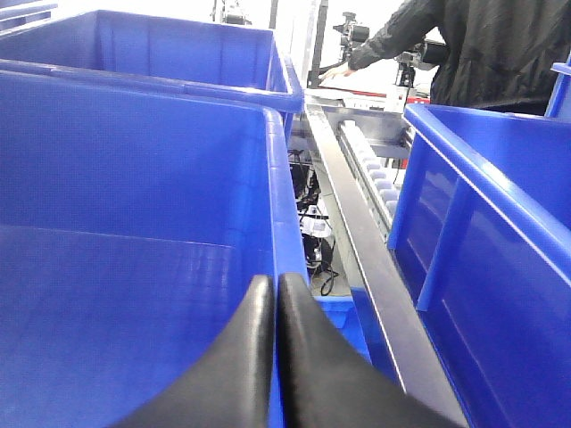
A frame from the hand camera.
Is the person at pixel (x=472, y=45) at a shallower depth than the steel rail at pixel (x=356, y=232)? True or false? False
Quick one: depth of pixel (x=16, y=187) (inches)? Around 17.1 inches
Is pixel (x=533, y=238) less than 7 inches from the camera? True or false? False
